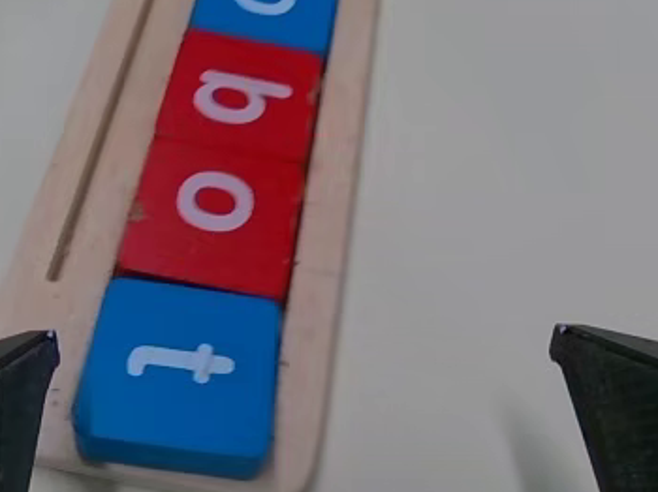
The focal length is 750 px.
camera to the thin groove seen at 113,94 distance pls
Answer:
About 15.2 cm from the camera.
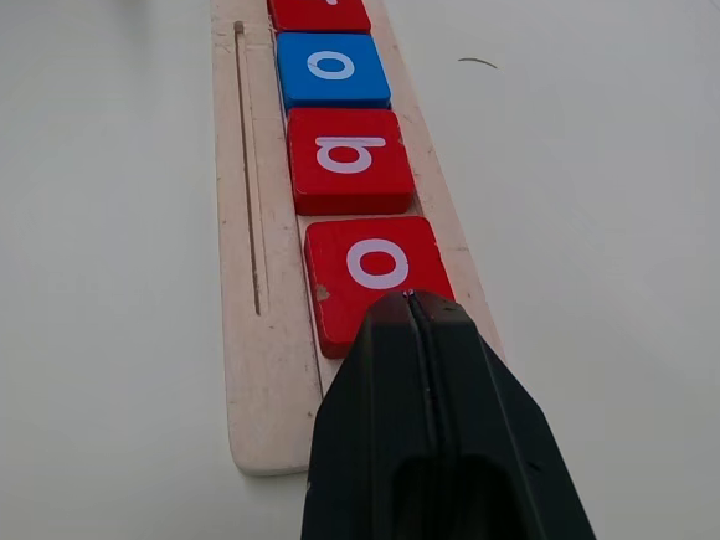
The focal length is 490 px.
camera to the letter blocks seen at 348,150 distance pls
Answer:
About 11.8 cm from the camera.
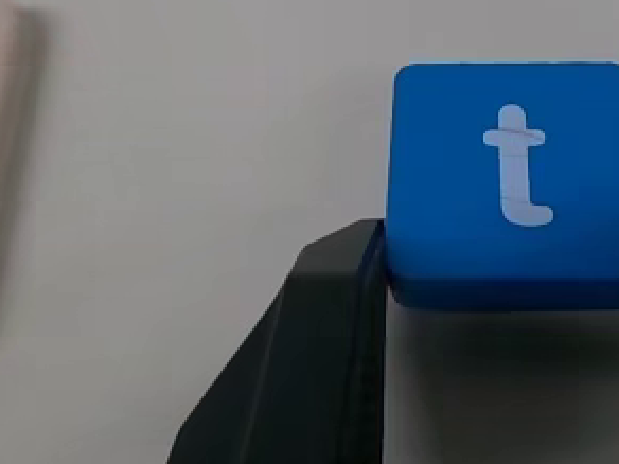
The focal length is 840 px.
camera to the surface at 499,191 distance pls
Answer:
About 9.6 cm from the camera.
